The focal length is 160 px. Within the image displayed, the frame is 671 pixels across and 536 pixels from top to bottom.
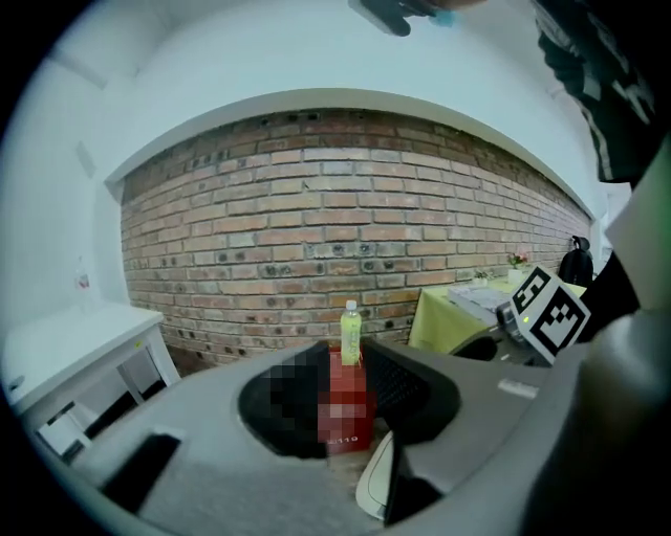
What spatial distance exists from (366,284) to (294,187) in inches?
16.81

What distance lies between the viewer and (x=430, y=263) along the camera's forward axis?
568 mm

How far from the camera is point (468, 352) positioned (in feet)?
0.579

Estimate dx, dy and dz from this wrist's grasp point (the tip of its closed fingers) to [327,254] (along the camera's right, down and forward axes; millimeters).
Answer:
(-49, -91, 432)

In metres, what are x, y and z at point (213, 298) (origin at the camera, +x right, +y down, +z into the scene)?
(-0.514, 0.135, 0.538)

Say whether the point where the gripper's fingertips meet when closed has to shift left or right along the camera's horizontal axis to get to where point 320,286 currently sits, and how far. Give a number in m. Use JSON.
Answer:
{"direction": "left", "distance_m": 0.076}

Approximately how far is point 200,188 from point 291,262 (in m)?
0.494

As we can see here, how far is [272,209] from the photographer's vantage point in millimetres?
509

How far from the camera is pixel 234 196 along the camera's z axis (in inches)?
19.38

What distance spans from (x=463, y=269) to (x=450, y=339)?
0.350 meters

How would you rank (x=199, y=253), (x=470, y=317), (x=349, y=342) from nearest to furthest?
(x=470, y=317), (x=349, y=342), (x=199, y=253)

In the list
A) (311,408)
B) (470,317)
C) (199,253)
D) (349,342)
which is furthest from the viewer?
(199,253)

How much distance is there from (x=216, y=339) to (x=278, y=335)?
0.312m

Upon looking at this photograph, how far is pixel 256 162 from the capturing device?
0.480 metres

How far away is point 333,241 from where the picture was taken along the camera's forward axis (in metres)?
0.537

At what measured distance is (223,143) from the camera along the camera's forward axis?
454mm

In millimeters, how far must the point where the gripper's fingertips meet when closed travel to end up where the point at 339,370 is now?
456

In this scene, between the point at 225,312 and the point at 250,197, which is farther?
the point at 225,312

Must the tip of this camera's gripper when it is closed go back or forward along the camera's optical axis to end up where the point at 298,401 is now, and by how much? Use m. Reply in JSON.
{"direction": "back", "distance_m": 0.047}

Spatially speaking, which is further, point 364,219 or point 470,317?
point 364,219

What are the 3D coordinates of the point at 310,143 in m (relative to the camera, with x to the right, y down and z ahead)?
(-0.104, -0.442, 0.483)

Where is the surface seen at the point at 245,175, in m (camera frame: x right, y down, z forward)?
(-0.344, -0.333, 0.484)

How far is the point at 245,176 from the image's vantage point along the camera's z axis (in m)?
0.485

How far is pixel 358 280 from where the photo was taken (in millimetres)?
560

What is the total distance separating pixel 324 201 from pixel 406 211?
0.973 feet

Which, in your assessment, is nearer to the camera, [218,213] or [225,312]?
[218,213]

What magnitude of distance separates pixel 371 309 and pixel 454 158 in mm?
736
